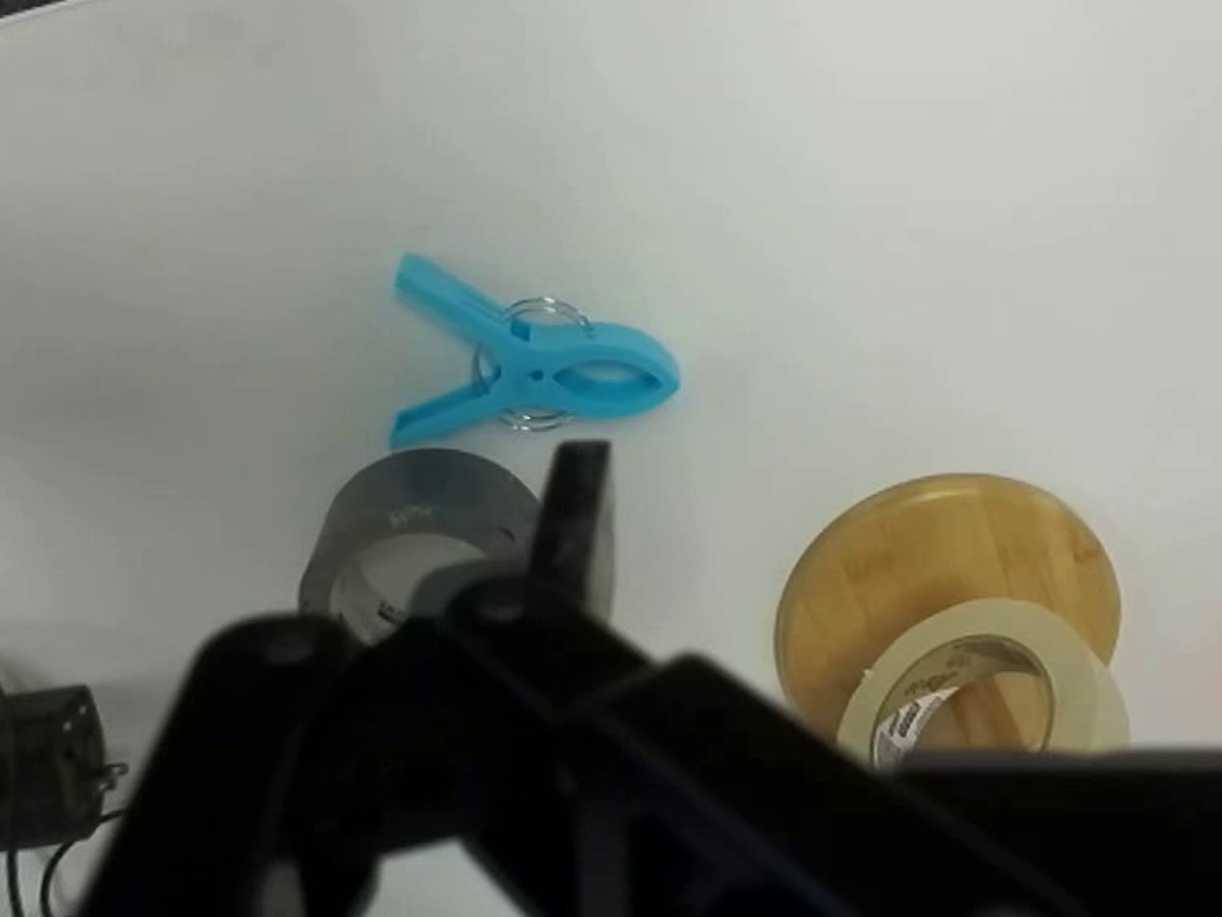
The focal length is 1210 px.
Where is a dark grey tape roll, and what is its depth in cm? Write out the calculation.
Pixel: (436, 510)
Edges: (301, 588), (520, 480)
Size in the image = √((520 - 301)² + (588 - 480)²) = 244 px
Real size ≈ 10.0 cm
Distance = focal length · real size / size in the image = 1210 · 10.0 / 244 = 49.6 cm
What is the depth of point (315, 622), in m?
0.112
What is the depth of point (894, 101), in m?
0.490
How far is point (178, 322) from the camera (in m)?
0.502
